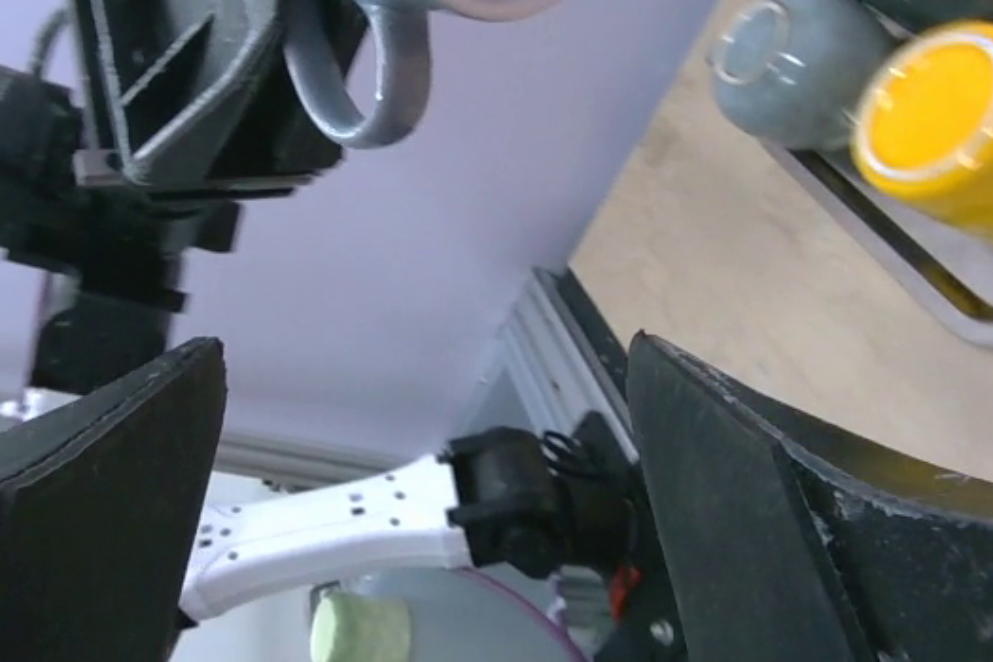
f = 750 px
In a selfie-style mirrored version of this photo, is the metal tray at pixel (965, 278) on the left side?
yes
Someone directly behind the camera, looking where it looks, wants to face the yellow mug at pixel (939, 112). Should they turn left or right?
right
